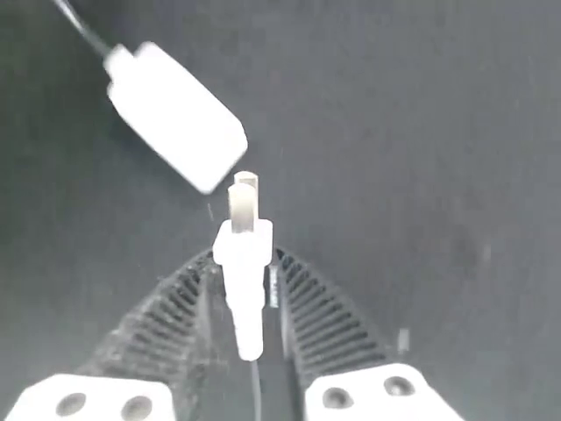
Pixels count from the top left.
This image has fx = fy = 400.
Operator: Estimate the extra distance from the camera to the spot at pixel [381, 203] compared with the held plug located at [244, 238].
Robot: about 0.095 metres
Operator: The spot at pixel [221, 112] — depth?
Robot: about 0.164 metres
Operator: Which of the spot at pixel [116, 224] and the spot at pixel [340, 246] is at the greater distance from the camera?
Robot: the spot at pixel [340, 246]
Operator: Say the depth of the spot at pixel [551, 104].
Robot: about 0.235 metres
